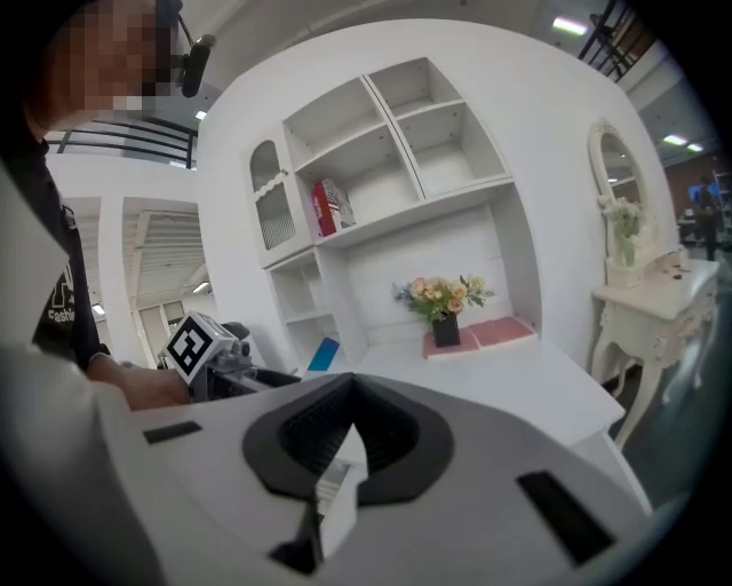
> Does the surface at column 404, row 338 lie farther from the camera than the surface at column 504, row 199?
Yes.
> Please compute the straight-line distance between the surface at column 504, row 199 and the surface at column 379, row 239.
Around 52.5 centimeters.
> i need the depth for the surface at column 379, row 239
Around 77.1 centimeters.
> How far from the surface at column 248, row 246 is the surface at column 512, row 349?
Around 148.4 centimeters.
> How far from the camera would you say the surface at column 512, row 349 is?
Around 43.8 centimeters.
> What distance is the surface at column 307, row 305 from the camera at?
Around 90.9 centimeters.
> What depth does the camera see the surface at column 265, row 221 at?
Around 67.2 centimeters.
> I'd like to know the distance between the surface at column 307, row 305 and the surface at column 265, row 221.
Around 46.2 centimeters.
